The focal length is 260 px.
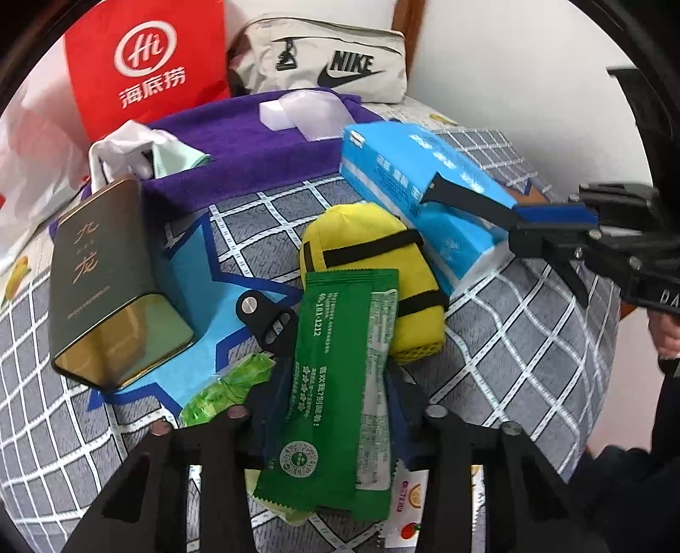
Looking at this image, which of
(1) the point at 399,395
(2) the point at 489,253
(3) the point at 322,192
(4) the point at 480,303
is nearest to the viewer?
(1) the point at 399,395

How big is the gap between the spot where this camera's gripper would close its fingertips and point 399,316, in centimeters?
4.1

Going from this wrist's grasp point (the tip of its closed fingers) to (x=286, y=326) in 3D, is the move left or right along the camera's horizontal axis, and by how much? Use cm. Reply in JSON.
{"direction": "left", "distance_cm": 2.8}

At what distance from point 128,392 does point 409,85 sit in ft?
2.806

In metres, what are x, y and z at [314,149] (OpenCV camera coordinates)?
(-0.018, -0.126, 0.200)

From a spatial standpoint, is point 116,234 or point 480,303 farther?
point 480,303

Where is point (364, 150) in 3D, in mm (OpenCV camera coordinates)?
(23, -115, 183)

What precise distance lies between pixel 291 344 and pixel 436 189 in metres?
0.119

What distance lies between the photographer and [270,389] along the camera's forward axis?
0.092 metres

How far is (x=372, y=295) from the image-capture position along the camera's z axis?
5.19 inches

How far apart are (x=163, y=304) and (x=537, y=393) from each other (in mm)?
241

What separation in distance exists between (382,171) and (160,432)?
7.89 inches

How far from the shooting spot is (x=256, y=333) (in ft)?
0.476

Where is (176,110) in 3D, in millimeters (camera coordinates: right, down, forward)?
(-227, -265, 250)

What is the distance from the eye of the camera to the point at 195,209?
189 millimetres

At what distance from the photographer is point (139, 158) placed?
18.1cm

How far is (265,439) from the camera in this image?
0.069 meters

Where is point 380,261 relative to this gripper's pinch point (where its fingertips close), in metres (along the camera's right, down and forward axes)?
(0.027, -0.055, 0.025)

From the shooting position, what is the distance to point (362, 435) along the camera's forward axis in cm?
9.4

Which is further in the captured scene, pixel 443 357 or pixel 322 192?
pixel 322 192

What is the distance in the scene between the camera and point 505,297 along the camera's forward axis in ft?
0.584

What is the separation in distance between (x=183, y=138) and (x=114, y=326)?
0.981 ft

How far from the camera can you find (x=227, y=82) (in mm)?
267

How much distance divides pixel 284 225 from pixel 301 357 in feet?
0.366

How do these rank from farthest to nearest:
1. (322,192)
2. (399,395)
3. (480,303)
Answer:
1. (322,192)
2. (480,303)
3. (399,395)

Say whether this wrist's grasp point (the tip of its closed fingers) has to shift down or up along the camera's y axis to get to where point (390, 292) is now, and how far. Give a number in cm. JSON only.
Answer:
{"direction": "up", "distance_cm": 3.6}

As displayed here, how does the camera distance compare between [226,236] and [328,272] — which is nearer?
[328,272]
